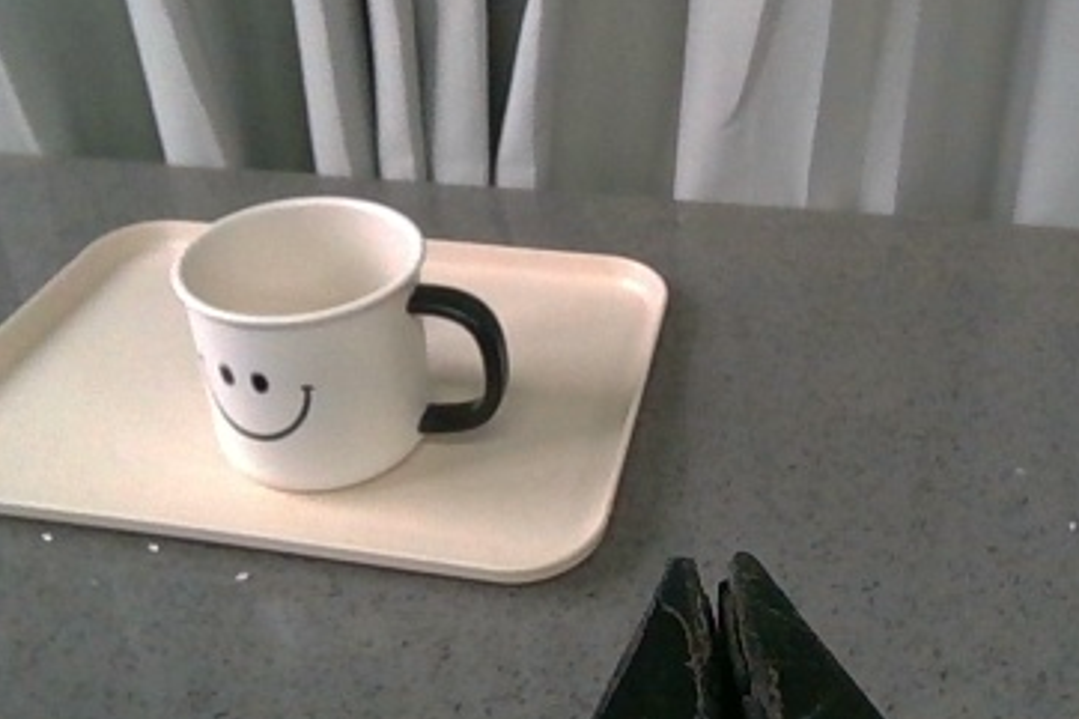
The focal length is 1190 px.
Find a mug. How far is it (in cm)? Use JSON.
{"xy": [329, 386], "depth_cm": 43.9}
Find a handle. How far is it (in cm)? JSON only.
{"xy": [448, 302], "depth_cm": 45.3}
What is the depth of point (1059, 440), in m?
0.503
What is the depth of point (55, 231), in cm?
67.0
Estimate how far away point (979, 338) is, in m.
0.572
